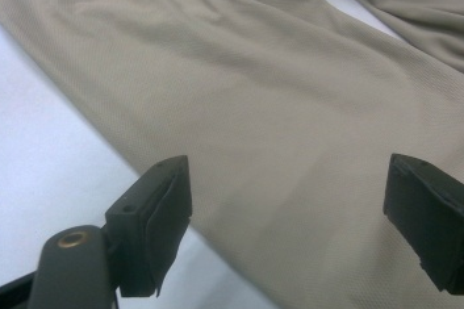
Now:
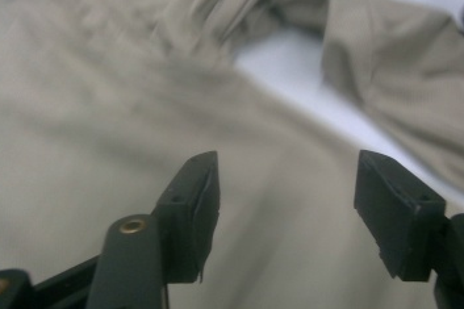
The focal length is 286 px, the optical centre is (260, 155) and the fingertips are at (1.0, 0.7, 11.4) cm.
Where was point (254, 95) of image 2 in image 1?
[331, 15]
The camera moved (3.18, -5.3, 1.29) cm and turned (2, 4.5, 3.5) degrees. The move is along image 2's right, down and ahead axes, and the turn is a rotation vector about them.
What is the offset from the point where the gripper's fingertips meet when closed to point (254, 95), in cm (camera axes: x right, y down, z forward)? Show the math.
Match in image 1: (331, 15)
Lens distortion: small
Corrected for the turn = (331, 15) rotated by (-2, -4.5, -3.5) degrees = (299, 26)
Disparity in y = 26 − 95 = -69 px
Pixels from centre = 26 − 155 = -129 px
Depth = (focal length × move down − pixels from centre × move ahead) / disparity = (286 × (-5.3) − (-129) × 1.29) / (-69) = (-1515.8 − (-166.41)) / (-69) = -1349.39 / (-69) = 19.6 cm
Right of the camera = (x − centre x) × depth / focal length = (254 − 260) × 19.6 / 286 = -0.4 cm
Down from the camera = (y − centre y) × depth / focal length = (95 − 155) × 19.6 / 286 = -4.1 cm
Offset = (right, down, depth) − fingertips = (-0.4, -4.1, 19.6) − (1.0, 0.7, 11.4) = (-1.4, -4.8, 8.2) cm
Between the fingers? no
